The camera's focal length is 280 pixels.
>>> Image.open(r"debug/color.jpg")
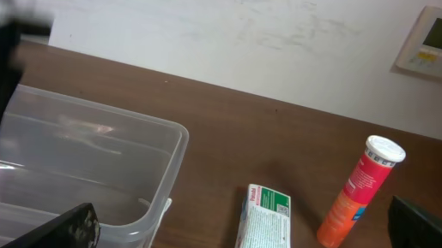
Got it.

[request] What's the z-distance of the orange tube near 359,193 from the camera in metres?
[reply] 0.265 m
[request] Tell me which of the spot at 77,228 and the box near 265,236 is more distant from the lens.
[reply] the box near 265,236
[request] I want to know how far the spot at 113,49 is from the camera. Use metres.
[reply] 0.611 m
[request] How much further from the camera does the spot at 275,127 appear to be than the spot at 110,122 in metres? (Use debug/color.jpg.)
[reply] 0.253 m
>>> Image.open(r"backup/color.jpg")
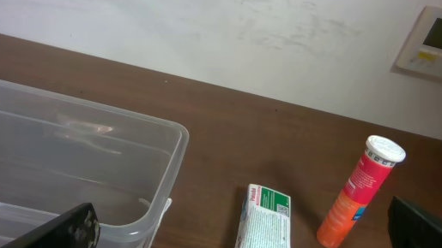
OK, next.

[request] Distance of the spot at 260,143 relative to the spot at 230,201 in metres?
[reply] 0.150 m
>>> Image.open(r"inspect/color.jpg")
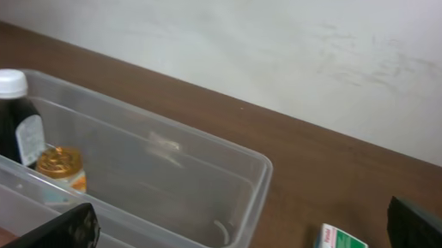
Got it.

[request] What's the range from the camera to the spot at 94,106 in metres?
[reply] 0.323 m
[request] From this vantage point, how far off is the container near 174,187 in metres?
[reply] 0.333 m
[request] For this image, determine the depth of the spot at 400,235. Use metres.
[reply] 0.080 m
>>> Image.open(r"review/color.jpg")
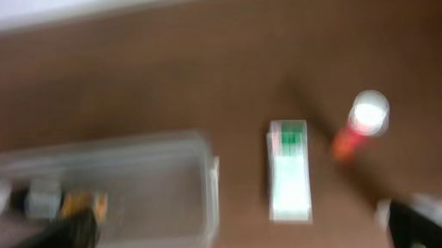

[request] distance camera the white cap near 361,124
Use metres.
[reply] 0.280 m
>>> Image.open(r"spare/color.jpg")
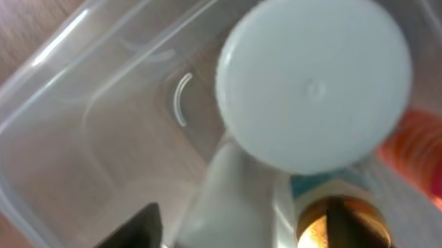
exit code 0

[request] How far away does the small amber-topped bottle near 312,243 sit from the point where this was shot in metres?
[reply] 0.119 m
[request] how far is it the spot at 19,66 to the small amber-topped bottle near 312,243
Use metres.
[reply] 0.194 m
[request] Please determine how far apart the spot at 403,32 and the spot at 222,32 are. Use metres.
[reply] 0.095 m
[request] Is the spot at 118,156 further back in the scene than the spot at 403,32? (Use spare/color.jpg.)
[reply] yes
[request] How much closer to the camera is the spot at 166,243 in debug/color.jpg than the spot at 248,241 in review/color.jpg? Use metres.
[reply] 0.111 m
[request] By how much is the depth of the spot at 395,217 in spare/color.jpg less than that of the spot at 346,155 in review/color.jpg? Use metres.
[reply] 0.225 m
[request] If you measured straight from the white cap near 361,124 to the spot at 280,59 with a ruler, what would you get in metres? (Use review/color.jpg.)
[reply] 0.233 m
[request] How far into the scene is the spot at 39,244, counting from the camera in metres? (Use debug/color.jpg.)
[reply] 0.067 m
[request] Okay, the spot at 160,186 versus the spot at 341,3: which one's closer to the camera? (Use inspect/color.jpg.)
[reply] the spot at 160,186
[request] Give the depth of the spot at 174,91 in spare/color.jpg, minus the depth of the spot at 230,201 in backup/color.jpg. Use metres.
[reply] -0.172 m
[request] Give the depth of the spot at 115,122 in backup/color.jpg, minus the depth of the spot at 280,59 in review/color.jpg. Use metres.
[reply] -0.208 m
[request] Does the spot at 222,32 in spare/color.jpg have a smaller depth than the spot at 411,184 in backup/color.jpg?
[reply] yes
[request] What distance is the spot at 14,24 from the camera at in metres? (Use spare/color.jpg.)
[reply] 0.167 m
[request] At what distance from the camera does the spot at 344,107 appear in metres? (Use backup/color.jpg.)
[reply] 0.623 m
